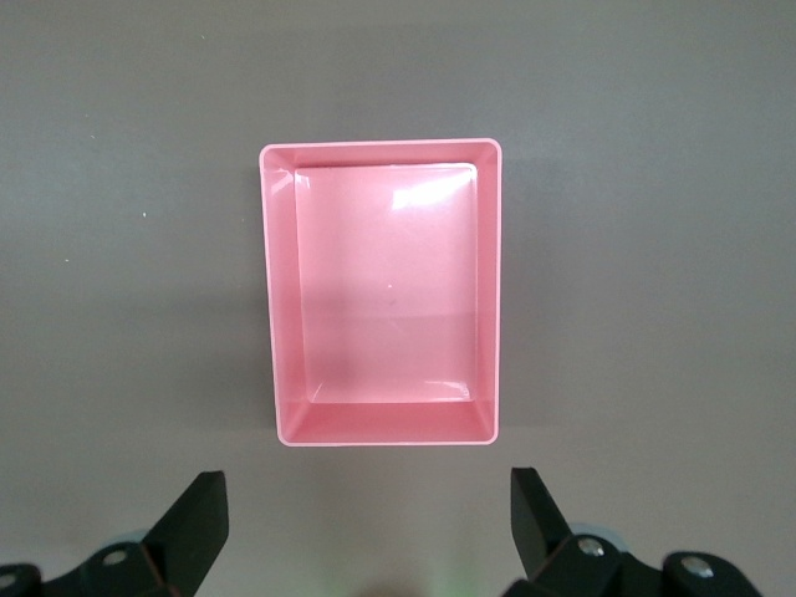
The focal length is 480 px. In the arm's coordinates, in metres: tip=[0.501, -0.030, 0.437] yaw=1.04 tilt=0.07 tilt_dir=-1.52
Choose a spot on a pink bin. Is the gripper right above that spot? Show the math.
Pink bin: pixel (382, 229)
Going straight down, the gripper lands at: (409, 294)
Gap right in the picture ≈ -0.032 m
Gap up in the picture ≈ 0.080 m
Picture right, in the arm's axes = (cos(yaw), sin(yaw)) = (cos(1.04), sin(1.04)) = (0.506, 0.862)
Picture up, in the arm's axes = (-sin(yaw), cos(yaw)) = (-0.862, 0.506)
Move = gap right * picture right + gap up * picture up = -0.032 * (0.506, 0.862) + 0.080 * (-0.862, 0.506) = (-0.085, 0.013) m
New position = tip + move = (0.501, -0.030) + (-0.085, 0.013) = (0.416, -0.017) m
Distance to move = sqrt((-0.085)^2 + 0.013^2) = 0.086 m
Lined up (within 0.02 m)? 0.086 >= 0.02, so no
